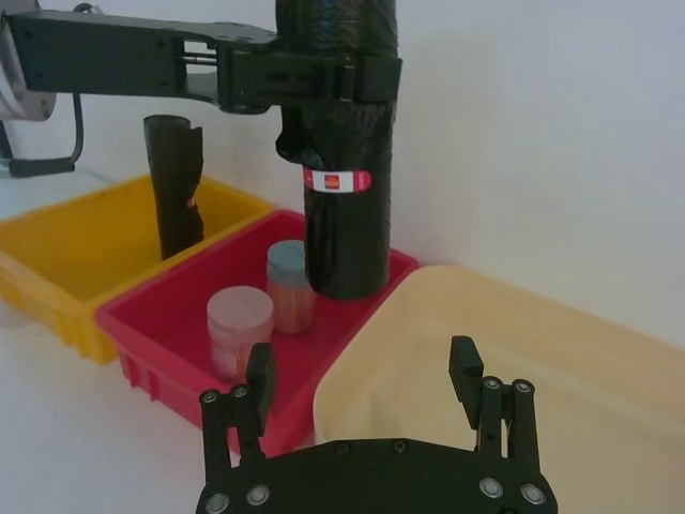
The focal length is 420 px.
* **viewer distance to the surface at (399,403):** 32.8 cm
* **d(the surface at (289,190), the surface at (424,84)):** 19.2 cm
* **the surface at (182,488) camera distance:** 25.9 cm
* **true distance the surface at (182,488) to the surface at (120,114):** 51.6 cm
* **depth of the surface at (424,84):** 35.8 cm
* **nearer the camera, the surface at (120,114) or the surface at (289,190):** the surface at (289,190)
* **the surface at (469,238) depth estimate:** 39.5 cm
